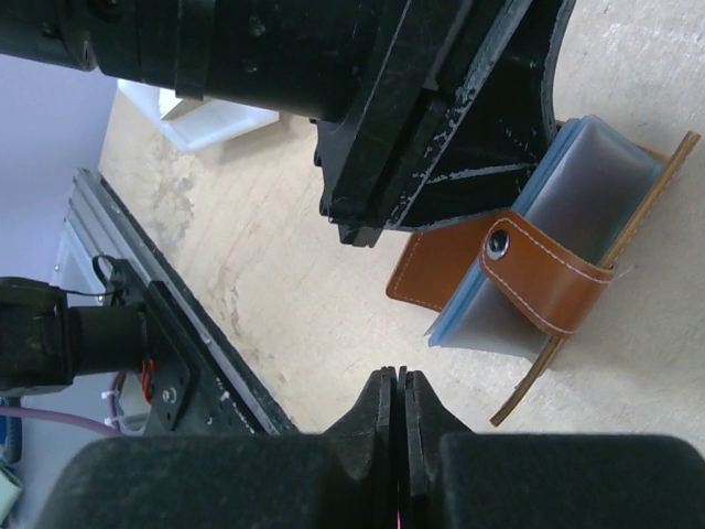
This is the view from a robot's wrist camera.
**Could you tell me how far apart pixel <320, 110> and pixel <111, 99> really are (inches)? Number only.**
24.0

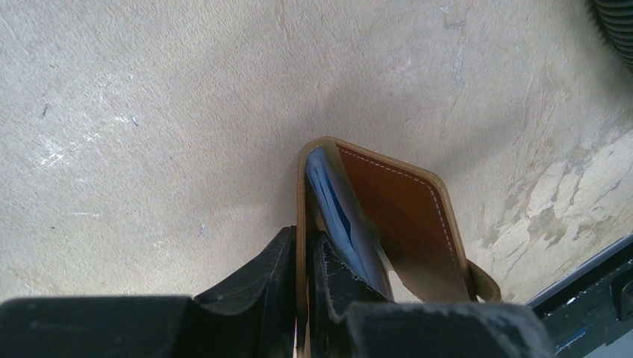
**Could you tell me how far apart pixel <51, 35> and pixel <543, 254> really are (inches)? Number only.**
13.0

